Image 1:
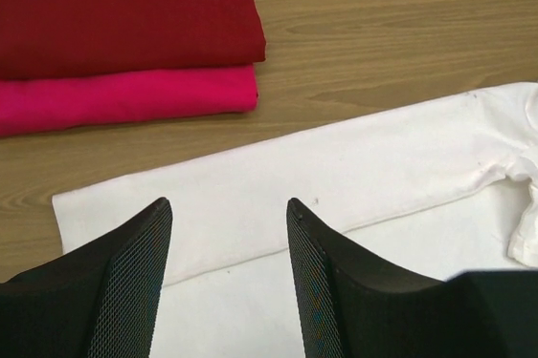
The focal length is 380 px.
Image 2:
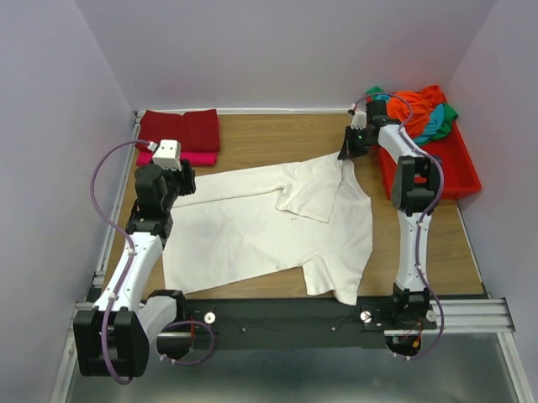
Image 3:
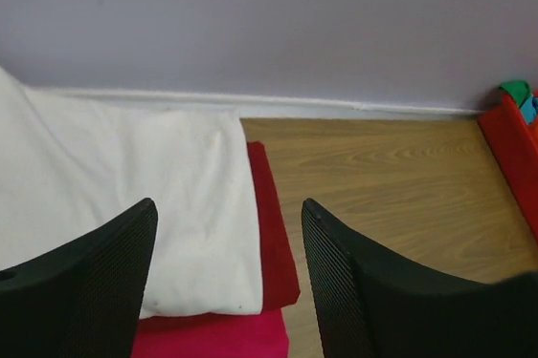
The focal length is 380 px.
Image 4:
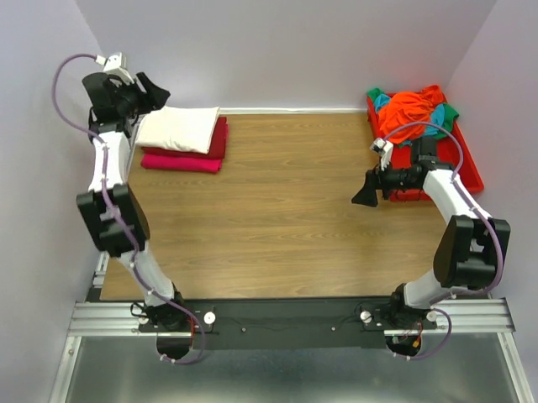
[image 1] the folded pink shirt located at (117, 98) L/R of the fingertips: left
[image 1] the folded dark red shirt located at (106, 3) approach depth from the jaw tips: 26.9 cm
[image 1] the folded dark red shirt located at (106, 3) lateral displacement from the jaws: 12.6 cm left
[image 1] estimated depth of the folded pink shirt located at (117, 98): 34.8 cm
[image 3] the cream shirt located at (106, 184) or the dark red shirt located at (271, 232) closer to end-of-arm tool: the cream shirt
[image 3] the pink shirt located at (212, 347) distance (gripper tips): 24.5 cm
